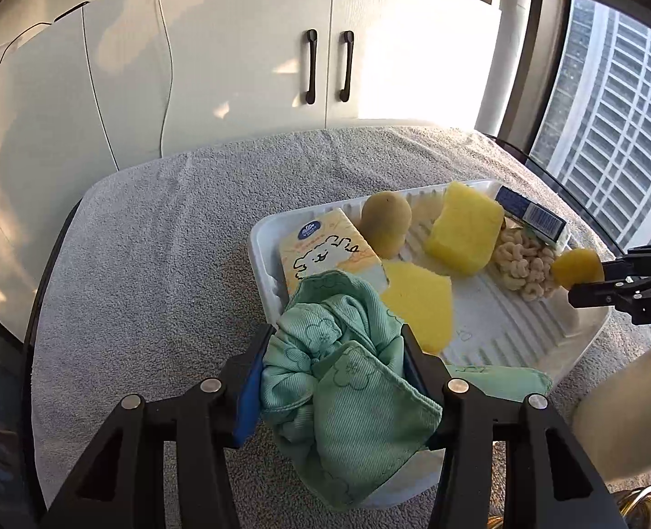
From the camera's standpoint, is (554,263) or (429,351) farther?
(554,263)

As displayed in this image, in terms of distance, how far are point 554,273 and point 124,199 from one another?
44.7cm

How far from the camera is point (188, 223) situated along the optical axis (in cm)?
24.1

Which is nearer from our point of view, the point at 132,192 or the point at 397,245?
the point at 397,245

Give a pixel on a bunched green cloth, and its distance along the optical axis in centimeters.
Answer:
(335, 388), 7.9 centimeters

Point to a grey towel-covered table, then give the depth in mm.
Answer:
(153, 251), 216 mm

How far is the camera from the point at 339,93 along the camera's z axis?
0.419m

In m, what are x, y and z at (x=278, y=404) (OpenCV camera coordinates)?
(-0.016, 0.047, 0.086)

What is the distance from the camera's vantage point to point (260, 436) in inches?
5.15

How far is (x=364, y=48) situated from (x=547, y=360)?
491mm

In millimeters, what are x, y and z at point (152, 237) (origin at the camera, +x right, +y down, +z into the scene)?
(-162, -25, 227)

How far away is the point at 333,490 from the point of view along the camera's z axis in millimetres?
66

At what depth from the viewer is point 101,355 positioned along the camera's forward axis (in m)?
0.149

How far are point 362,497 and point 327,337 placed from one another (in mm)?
56

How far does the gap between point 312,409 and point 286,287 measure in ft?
0.308

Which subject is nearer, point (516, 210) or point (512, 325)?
point (512, 325)

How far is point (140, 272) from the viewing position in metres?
0.201

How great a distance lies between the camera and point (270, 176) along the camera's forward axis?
0.293 m

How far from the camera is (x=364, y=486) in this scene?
0.202 feet
